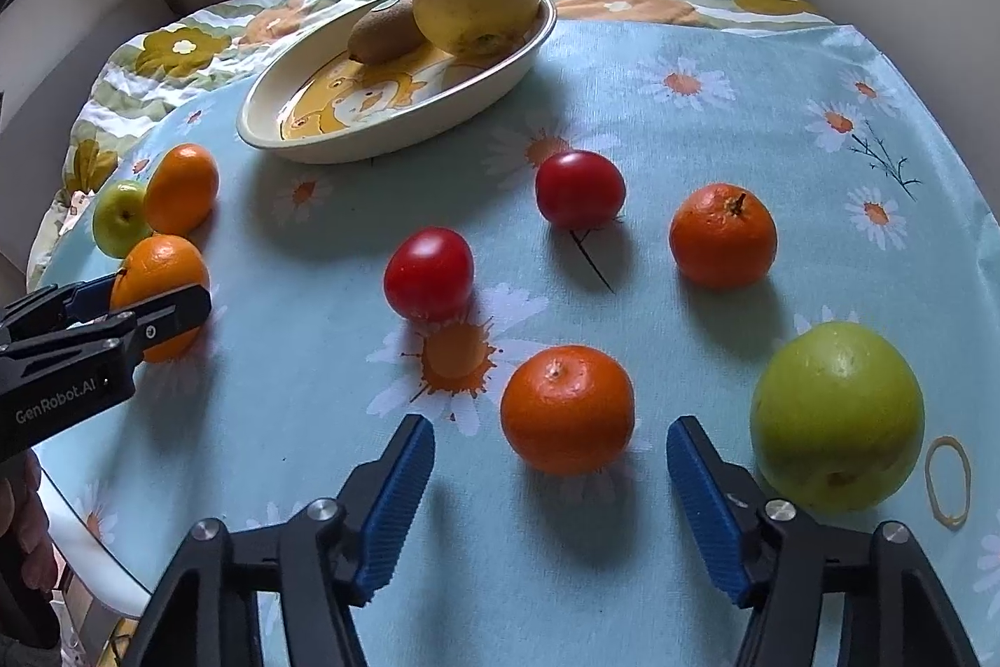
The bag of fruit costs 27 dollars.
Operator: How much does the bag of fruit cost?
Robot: The bag of fruit costs 27 dollars.
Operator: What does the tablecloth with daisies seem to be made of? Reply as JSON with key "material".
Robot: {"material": "fabric"}
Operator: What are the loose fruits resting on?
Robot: A light blue floral tablecloth
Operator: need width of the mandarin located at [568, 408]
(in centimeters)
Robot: 3.5 cm.
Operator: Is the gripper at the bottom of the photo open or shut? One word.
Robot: Open
